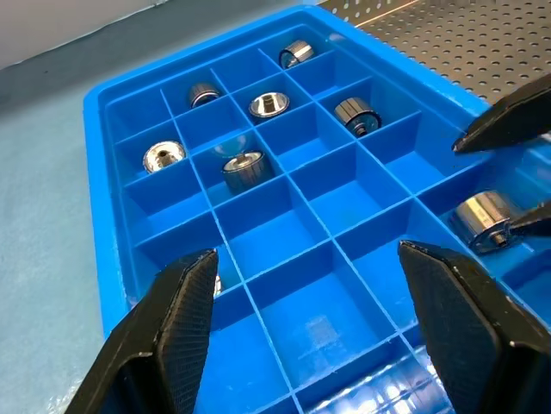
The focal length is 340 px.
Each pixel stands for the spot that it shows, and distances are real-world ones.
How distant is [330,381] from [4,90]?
0.561 meters

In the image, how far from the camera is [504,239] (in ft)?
0.590

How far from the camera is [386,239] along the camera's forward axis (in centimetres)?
20.2

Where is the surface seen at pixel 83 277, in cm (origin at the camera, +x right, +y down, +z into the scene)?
(-13.9, 4.7, 24.4)

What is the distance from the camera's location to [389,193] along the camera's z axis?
0.677ft

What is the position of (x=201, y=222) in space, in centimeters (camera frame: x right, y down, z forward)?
(-4.5, 0.7, 20.9)

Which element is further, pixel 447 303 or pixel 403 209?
pixel 403 209

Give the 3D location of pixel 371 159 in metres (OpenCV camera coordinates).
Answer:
(0.059, -0.033, 0.211)

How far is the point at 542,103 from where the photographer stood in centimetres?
14.8

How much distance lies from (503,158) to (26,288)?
32.6cm

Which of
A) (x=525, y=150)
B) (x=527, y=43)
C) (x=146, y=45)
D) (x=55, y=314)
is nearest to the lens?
(x=525, y=150)

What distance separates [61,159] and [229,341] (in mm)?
270

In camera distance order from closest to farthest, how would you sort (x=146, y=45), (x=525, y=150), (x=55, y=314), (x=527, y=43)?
(x=525, y=150) < (x=55, y=314) < (x=527, y=43) < (x=146, y=45)

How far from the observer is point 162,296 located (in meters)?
0.074

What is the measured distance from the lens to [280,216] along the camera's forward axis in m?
0.234

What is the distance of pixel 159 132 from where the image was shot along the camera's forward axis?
0.900 feet

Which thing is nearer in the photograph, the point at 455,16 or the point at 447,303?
the point at 447,303

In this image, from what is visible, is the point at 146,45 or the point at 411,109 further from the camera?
the point at 146,45

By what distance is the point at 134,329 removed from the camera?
2.58 inches

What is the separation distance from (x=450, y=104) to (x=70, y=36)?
57.6cm

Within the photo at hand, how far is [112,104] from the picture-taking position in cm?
29.3

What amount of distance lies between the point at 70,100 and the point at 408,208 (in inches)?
16.32

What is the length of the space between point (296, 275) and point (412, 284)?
96 millimetres
